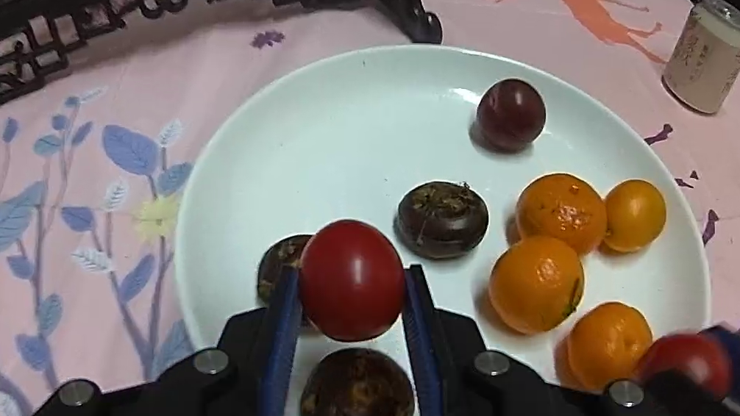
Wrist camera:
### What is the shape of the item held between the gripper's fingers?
The item held between the gripper's fingers is round.

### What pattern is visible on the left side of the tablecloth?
The left side of the tablecloth shows a pattern of leafy branches in shades of blue and purple.

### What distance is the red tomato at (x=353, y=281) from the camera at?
0.107 metres

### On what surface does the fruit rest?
The fruit rests on a large white plate placed on a pink patterned cloth.

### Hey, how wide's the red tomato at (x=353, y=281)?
0.027 metres

